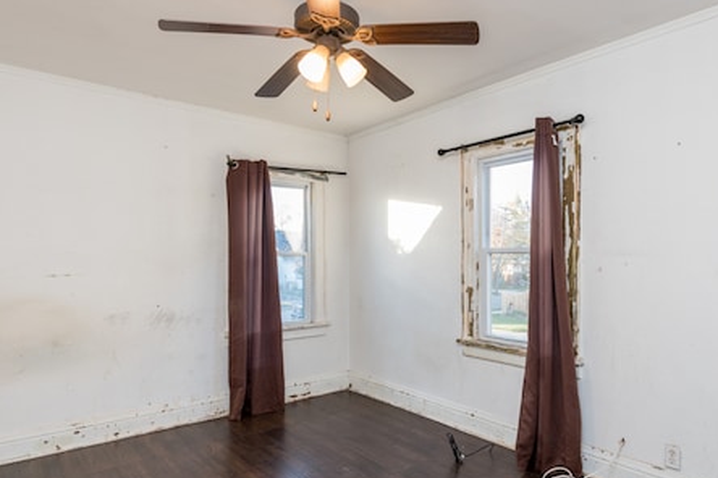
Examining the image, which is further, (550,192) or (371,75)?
(550,192)

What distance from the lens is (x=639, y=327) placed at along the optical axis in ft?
8.44

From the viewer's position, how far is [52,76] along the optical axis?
3.52 m

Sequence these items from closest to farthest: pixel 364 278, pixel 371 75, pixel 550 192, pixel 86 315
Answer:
pixel 371 75, pixel 550 192, pixel 86 315, pixel 364 278

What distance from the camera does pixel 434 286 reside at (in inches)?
155

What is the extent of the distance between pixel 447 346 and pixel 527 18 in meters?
2.36

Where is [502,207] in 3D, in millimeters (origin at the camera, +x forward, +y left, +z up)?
(3508, -1052, 226)

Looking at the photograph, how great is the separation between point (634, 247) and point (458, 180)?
4.69 ft

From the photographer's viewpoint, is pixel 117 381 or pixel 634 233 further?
pixel 117 381

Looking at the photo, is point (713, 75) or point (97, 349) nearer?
point (713, 75)

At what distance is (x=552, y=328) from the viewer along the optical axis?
280 cm

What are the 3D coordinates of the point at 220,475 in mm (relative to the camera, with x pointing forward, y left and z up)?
(2963, 822, -1430)

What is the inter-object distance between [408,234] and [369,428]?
1.60 meters

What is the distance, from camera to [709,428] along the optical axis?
2.26 meters

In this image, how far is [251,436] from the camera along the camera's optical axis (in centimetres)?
359

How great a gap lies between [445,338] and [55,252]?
2827 millimetres

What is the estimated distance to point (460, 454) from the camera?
305 cm

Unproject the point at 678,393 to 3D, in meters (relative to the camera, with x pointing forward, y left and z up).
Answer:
(2.39, -1.67, -0.81)

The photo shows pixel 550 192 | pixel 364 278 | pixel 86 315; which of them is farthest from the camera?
pixel 364 278

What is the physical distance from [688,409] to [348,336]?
10.1 feet

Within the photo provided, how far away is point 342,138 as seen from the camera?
16.1 feet

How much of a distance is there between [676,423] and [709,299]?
0.68 metres

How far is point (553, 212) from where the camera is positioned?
9.40 feet
